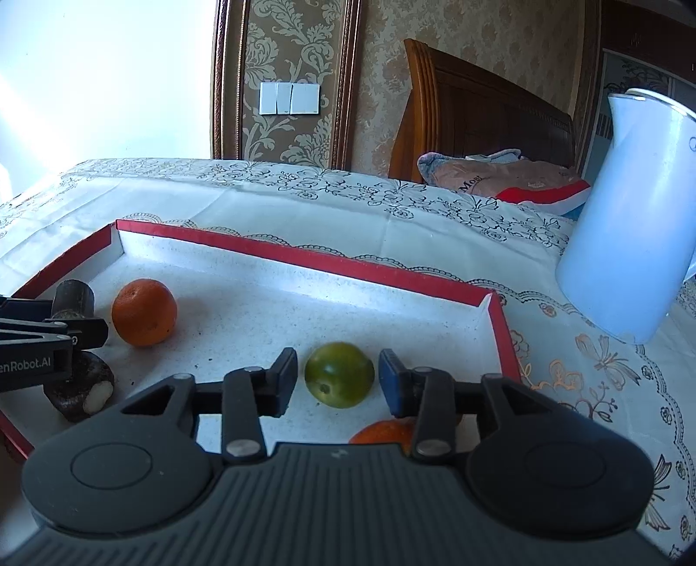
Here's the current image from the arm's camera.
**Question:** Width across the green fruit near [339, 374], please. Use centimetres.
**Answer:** 3.3

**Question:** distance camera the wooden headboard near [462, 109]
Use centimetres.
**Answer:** 104.0

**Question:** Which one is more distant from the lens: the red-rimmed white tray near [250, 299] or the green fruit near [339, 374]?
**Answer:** red-rimmed white tray

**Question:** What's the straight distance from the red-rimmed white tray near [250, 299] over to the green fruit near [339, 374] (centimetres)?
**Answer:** 10.1

